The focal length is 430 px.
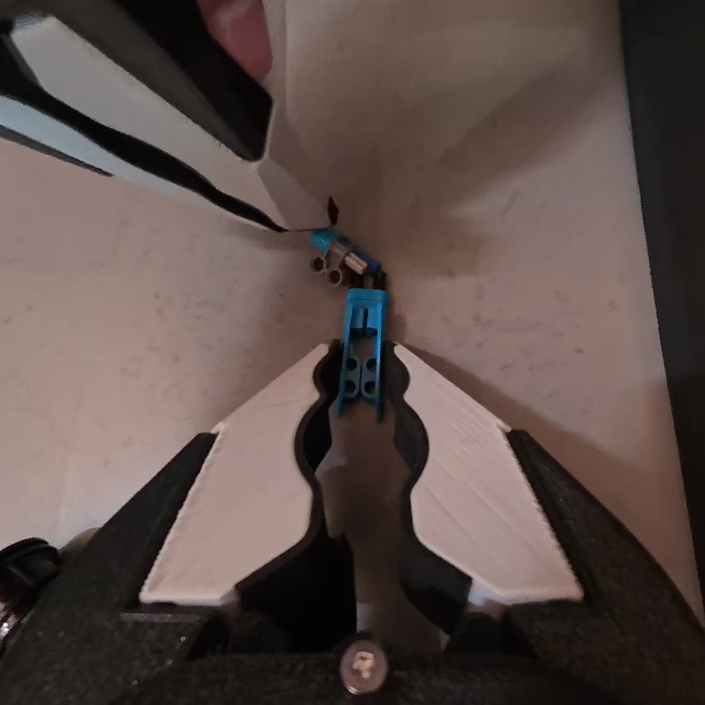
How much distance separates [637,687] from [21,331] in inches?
8.51

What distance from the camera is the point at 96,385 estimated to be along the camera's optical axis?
0.550 ft

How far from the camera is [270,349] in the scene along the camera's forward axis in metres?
0.164

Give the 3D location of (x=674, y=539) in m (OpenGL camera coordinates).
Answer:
(0.101, -0.059, -0.126)

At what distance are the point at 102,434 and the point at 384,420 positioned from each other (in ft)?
0.341

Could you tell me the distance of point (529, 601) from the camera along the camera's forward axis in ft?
0.193

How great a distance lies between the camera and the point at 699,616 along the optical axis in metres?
0.119

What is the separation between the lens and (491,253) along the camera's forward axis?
0.165 metres

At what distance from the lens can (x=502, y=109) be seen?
7.29 inches

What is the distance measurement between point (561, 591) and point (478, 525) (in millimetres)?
15

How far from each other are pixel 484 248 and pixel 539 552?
0.409 ft

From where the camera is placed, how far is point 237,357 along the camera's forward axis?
16.5cm

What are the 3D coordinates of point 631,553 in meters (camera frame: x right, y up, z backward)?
(0.045, -0.032, -0.065)

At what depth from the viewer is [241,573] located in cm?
6.4

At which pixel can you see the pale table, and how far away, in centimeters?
(78,345), 17.4 centimeters
